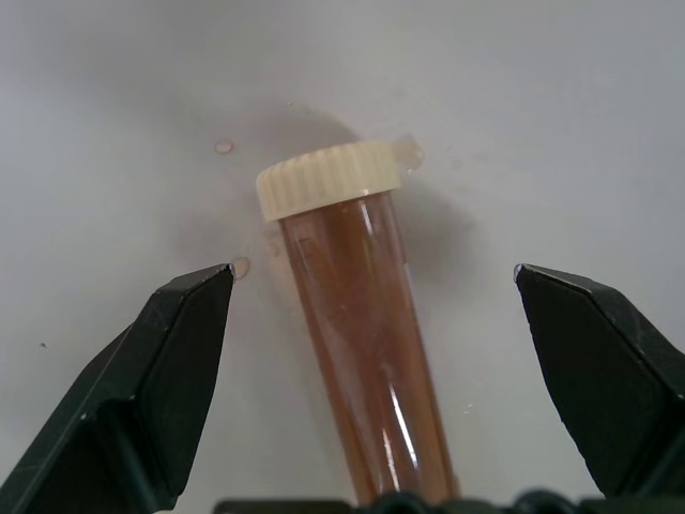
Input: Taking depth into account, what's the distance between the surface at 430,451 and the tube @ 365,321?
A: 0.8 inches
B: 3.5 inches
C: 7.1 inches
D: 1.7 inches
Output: D: 1.7 inches
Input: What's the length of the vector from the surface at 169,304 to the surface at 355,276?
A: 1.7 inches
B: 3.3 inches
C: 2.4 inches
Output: A: 1.7 inches
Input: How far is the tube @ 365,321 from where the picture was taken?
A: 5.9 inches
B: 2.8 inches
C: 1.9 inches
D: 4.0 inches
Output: D: 4.0 inches
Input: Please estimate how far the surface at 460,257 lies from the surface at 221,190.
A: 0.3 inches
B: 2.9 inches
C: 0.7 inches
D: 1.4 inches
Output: B: 2.9 inches
